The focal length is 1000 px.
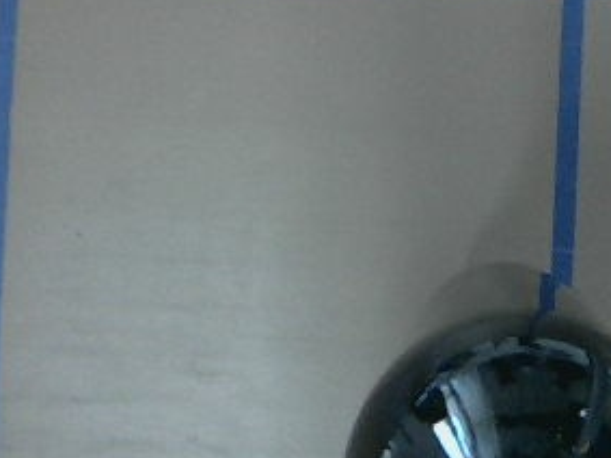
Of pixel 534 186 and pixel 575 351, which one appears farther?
pixel 534 186

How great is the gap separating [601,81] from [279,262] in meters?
0.16

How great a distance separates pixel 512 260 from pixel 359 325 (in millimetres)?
71

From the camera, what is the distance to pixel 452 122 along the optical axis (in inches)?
16.68

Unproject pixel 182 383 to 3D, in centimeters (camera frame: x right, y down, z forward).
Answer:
(-5.1, 6.5, 44.4)

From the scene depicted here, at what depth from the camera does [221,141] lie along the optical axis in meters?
0.43

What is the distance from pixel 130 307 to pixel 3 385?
2.46 inches

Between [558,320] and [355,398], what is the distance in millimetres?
241

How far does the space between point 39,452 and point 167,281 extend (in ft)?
0.29

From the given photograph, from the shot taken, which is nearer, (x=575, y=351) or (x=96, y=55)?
(x=575, y=351)

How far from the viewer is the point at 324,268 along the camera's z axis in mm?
434

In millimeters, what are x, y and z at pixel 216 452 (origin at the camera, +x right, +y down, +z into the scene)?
(-36, 95, 445)

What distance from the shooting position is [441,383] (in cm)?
19.2

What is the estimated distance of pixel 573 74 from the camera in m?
0.42

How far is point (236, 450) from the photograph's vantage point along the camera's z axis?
0.44 meters

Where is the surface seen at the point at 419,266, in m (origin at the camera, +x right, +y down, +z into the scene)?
(0.049, 0.016, 0.430)

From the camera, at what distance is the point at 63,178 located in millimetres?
442

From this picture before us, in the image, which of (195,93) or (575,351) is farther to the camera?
(195,93)

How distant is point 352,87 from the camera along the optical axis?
427 millimetres

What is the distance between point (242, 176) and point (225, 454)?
119 millimetres

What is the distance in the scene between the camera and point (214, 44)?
43.1cm
